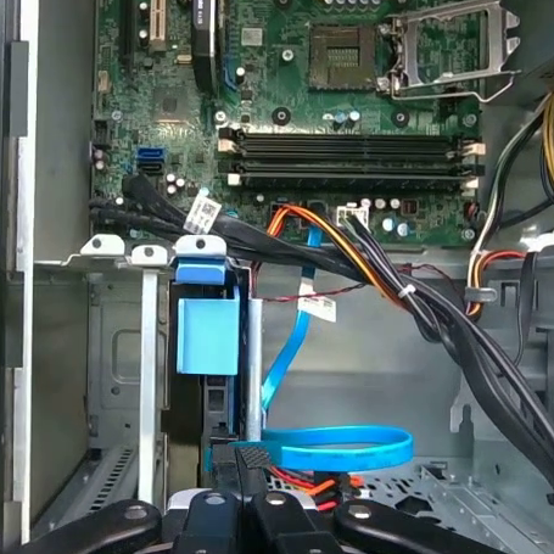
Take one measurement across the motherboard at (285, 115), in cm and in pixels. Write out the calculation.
True span ≈ 24.3 cm
Opposite edges: (94, 115), (480, 115)
Span in the image = 480 − 94 = 386 px
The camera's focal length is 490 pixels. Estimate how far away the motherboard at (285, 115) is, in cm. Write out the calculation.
Depth = focal length × true span / span in the image = 490 × 24.3 / 386 = 30.8 cm
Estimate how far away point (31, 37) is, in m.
0.16
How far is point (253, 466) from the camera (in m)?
0.15
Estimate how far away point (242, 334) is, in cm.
17.8
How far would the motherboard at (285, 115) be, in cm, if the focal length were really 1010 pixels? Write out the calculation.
Depth = focal length × true span / span in the image = 1010 × 24.3 / 386 = 63.6 cm
